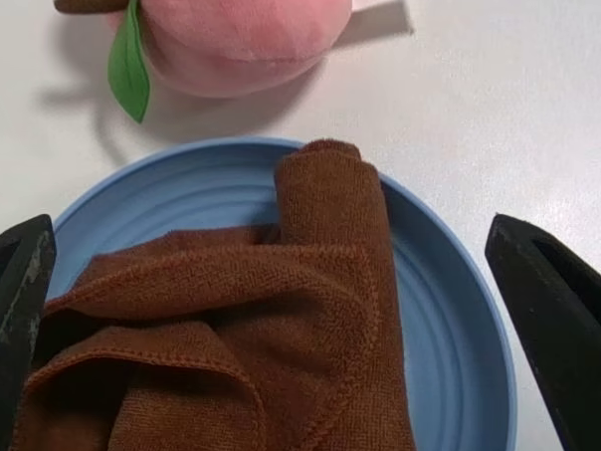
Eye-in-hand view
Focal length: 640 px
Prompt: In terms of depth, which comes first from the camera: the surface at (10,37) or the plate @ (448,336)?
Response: the plate @ (448,336)

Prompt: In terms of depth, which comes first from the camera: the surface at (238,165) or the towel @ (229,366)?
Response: the towel @ (229,366)

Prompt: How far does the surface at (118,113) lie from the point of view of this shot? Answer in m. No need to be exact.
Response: 0.31m

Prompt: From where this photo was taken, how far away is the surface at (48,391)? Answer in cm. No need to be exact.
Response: 23cm

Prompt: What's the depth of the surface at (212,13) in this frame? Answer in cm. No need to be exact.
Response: 24cm

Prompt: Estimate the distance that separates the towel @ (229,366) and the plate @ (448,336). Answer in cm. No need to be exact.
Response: 9cm

